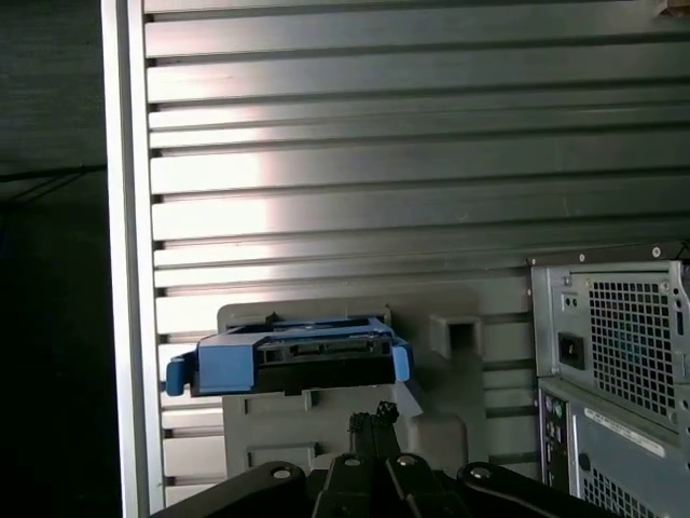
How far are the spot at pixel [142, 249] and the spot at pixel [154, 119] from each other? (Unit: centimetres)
Roughly 11.2 centimetres in a straight line.
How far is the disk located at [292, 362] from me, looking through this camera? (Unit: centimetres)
Looks like 20.6 centimetres.
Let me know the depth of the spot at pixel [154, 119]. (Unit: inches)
Estimated at 14.3 inches.
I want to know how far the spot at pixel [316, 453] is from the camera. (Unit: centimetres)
Somewhere near 34.3 centimetres.
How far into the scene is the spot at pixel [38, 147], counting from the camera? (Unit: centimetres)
Roughly 115.3 centimetres.
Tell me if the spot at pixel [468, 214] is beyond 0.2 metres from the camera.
yes
